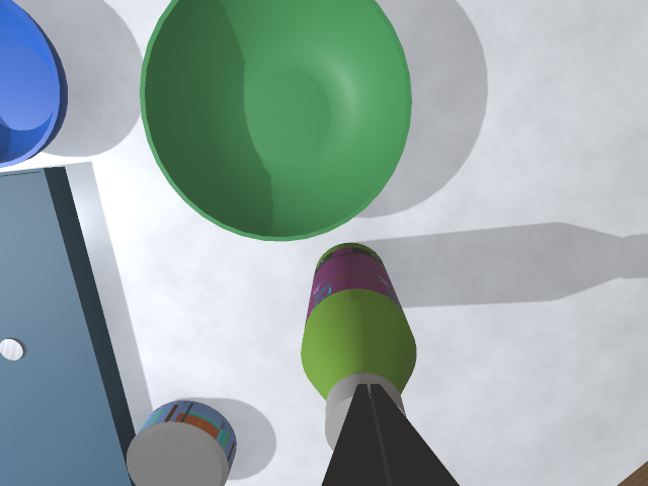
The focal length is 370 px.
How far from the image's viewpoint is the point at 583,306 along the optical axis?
29.6 cm

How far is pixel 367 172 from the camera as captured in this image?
24.9cm

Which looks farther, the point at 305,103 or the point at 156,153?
the point at 305,103

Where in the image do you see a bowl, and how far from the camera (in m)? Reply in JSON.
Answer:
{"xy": [275, 110], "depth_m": 0.265}

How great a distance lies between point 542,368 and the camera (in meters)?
0.311

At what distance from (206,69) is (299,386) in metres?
0.257

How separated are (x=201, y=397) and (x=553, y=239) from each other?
1.040ft

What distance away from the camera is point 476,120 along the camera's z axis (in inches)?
10.48

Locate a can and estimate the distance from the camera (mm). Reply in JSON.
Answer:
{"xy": [182, 447], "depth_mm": 299}

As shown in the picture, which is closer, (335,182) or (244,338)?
(335,182)

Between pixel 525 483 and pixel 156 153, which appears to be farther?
pixel 525 483

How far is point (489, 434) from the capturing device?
0.328 m

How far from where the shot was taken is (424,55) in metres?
0.257

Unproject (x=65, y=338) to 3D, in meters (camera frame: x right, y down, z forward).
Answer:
(-0.218, 0.081, 0.315)

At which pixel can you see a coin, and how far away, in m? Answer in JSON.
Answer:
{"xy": [11, 348], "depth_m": 0.317}

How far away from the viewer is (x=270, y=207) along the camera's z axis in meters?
0.264

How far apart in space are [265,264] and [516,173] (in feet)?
0.659

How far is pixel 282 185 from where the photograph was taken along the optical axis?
27.3 cm

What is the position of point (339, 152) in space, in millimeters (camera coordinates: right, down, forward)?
(11, -65, 267)

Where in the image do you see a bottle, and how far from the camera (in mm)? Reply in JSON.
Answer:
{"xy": [354, 332], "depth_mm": 163}

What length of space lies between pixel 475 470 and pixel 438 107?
314mm
